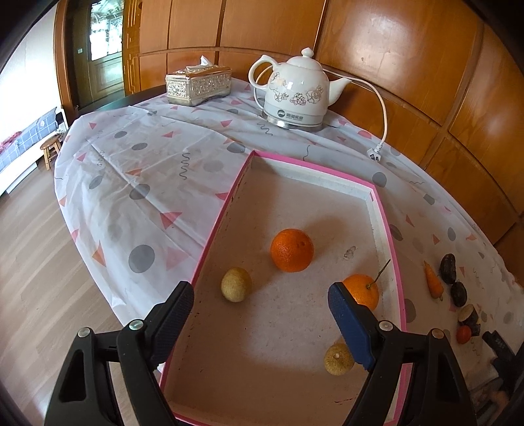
1. 6 centimeters wide hole, the yellowish fruit pass or not
Reply YES or NO.
YES
2. Determine whether the pink-rimmed shallow box @ (390, 242) or the silver tissue box @ (198, 85) is closer to the camera.
pink-rimmed shallow box
3. Let me know the depth of the white electric kettle. Answer in cm. No need to be exact. Number only.
34
